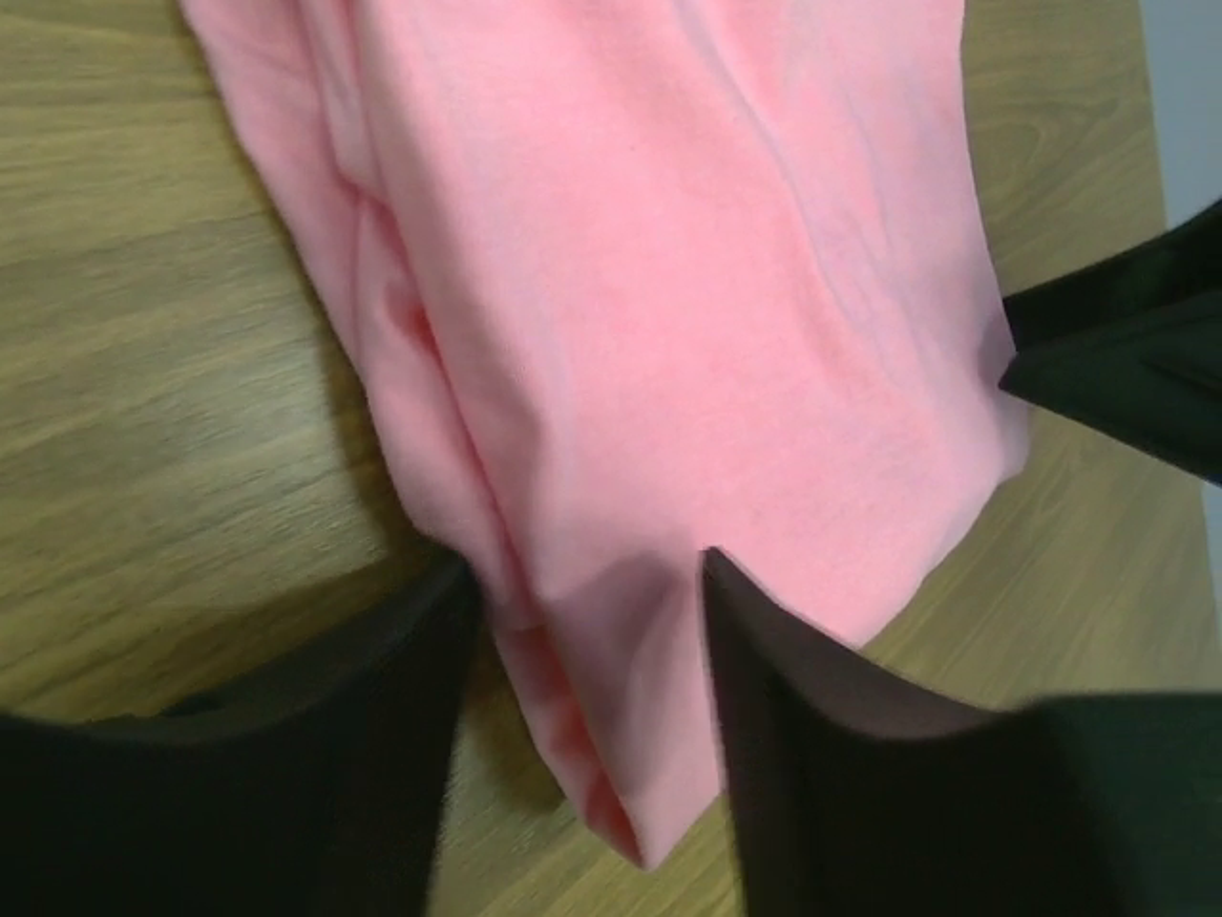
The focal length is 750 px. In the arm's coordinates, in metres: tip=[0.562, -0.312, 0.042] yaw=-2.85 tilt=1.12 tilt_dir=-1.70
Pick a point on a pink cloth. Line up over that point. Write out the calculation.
Pink cloth: pixel (646, 258)
Spot straight below the gripper: (587, 550)
Gap right in the picture ~ 0.010 m
Gap up in the picture ~ 0.060 m
Picture right, in the arm's axes = (cos(yaw), sin(yaw)) = (cos(-2.85), sin(-2.85)) = (-0.958, -0.287)
Picture up, in the arm's axes = (-sin(yaw), cos(yaw)) = (0.287, -0.958)
Move = gap right * picture right + gap up * picture up = 0.010 * (-0.958, -0.287) + 0.060 * (0.287, -0.958) = (0.008, -0.060) m
Goal = tip + move = (0.562, -0.312) + (0.008, -0.060) = (0.570, -0.372) m
Length of the move = sqrt(0.008**2 + (-0.060)**2) = 0.061 m
Lined up already (within 0.02 m)? 0.061 >= 0.02, so no
